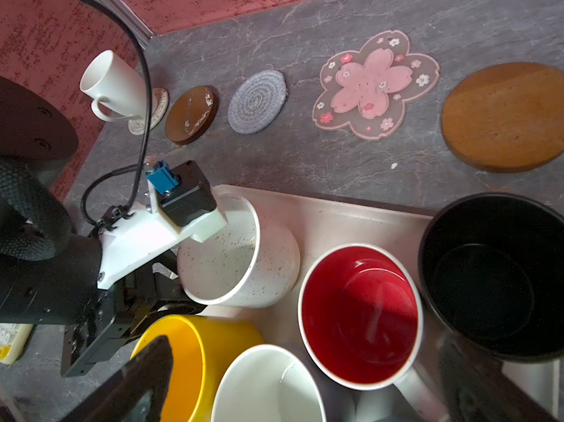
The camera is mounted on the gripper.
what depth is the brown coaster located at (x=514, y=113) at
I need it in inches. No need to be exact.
10
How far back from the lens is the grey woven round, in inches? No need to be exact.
17
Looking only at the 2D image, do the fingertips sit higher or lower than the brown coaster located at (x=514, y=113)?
lower
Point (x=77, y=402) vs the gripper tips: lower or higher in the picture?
lower
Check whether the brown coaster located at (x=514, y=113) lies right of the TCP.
yes
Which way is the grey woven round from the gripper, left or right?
left
